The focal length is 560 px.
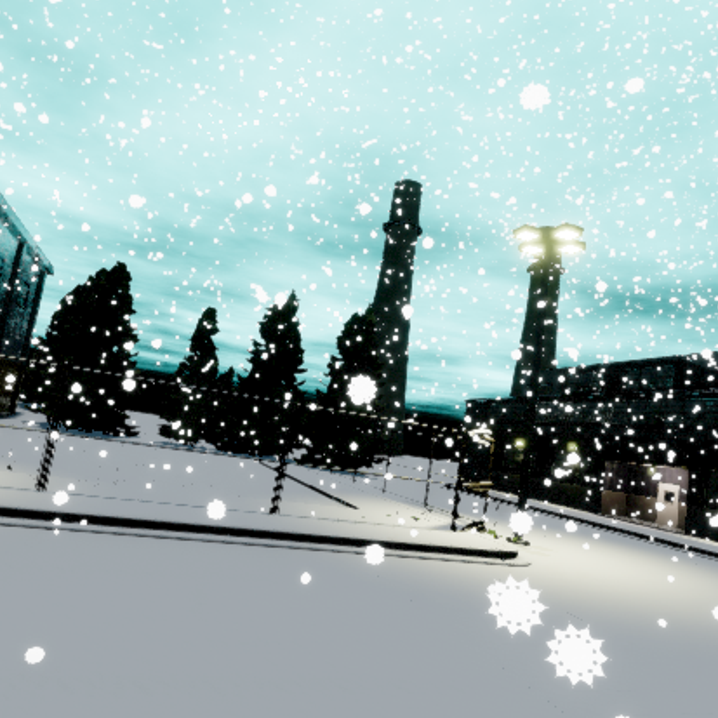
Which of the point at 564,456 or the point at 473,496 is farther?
the point at 564,456

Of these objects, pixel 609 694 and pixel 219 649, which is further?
pixel 609 694

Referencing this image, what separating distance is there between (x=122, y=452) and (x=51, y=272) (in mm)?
38311

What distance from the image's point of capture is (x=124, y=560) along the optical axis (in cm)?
904

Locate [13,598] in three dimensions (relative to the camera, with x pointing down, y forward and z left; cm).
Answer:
(292, 663, 418)

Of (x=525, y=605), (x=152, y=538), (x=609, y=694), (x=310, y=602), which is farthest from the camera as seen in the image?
(x=152, y=538)

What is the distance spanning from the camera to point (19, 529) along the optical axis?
10.1 m

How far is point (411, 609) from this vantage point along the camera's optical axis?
8711 mm

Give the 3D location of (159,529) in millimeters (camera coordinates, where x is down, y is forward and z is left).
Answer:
(3558, 11420, 4144)

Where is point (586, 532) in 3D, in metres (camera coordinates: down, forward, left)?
(7.71, 24.46, -10.01)

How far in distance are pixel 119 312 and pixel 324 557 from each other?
1683 inches

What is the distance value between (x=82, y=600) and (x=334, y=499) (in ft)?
48.7

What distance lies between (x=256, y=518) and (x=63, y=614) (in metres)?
7.22

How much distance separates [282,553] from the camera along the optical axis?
11308mm

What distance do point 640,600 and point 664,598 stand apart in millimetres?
1029

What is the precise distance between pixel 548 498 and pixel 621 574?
2645 cm

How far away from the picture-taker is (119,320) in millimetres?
47861

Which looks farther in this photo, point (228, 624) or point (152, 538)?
point (152, 538)

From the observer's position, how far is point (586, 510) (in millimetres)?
36571

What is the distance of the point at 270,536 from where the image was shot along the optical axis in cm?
1218

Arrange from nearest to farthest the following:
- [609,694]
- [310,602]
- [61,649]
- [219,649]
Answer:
[61,649]
[219,649]
[609,694]
[310,602]

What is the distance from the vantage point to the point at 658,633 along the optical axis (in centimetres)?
948

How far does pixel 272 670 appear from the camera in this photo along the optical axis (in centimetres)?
572
